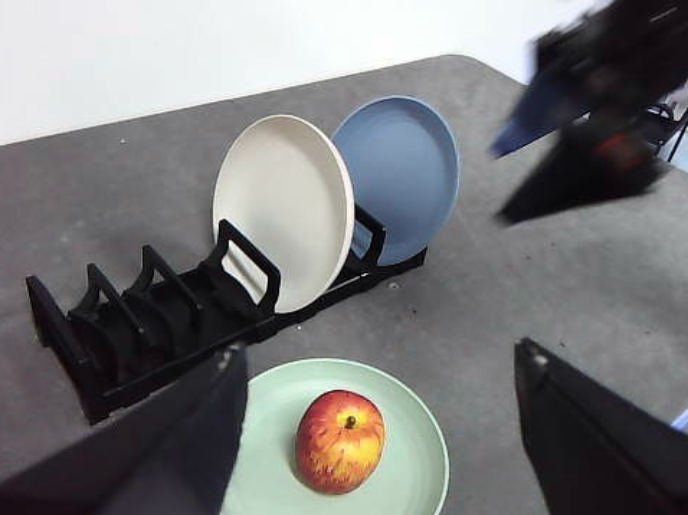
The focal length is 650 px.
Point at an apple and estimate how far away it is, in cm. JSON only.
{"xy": [340, 430], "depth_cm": 50.7}
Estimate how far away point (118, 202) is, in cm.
80.4
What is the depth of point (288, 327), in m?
0.680
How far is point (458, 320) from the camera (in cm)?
72.2
